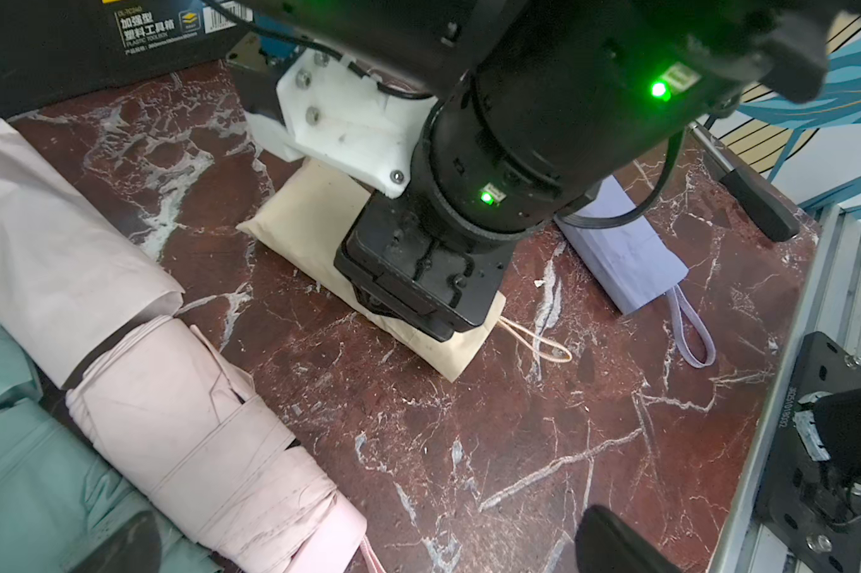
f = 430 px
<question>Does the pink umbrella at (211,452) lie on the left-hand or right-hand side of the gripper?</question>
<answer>left</answer>
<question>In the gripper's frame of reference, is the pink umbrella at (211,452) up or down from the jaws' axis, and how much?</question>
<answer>down 7.1cm</answer>
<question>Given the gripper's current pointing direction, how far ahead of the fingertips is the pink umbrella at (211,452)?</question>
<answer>8.5cm</answer>
